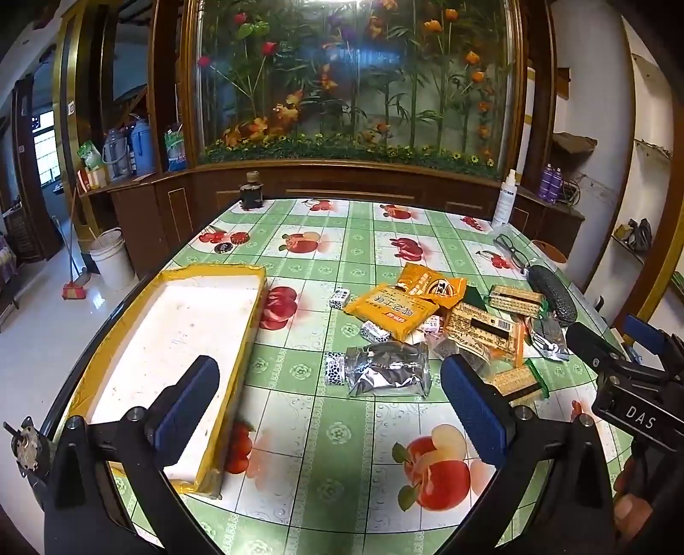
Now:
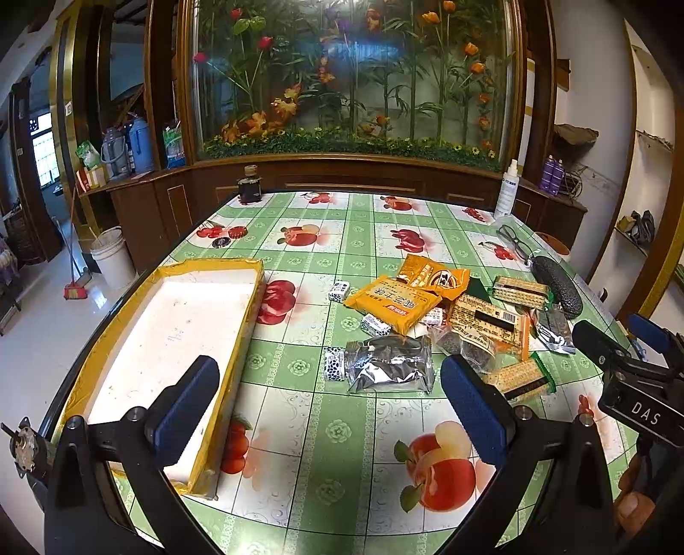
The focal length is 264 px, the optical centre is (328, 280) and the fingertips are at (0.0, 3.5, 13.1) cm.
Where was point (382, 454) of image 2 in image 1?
[381, 455]
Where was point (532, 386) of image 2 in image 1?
[525, 391]
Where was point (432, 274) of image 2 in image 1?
[430, 282]
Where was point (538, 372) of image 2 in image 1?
[531, 378]
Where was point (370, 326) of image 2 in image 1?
[370, 332]
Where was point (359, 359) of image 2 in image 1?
[359, 364]
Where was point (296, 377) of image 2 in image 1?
[298, 381]
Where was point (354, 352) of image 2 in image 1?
[354, 358]
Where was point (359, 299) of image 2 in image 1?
[359, 307]
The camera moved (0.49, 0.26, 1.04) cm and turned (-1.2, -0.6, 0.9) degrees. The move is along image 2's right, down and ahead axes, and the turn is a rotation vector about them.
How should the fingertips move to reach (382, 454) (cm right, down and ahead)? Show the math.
Match in image 1: (381, 455)
Lens distortion: too large to triangulate
Depth: about 18.8 cm
Right of the camera: about 4.6 cm
Down from the camera: about 15.1 cm
Offset = (right, down, depth) - fingertips = (4.6, 15.1, 18.8) - (0.0, 3.5, 13.1) = (4.6, 11.6, 5.7) cm
If I closed now, would that point be between the fingertips? no
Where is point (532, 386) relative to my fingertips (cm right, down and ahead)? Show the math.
Match in image 1: (525, 391)
Lens distortion: too large to triangulate
Depth: about 20.4 cm
Right of the camera: about 22.0 cm
Down from the camera: about 11.5 cm
Offset = (right, down, depth) - fingertips = (22.0, 11.5, 20.4) - (0.0, 3.5, 13.1) = (22.0, 8.0, 7.3) cm
If I closed now, would that point be between the fingertips? no
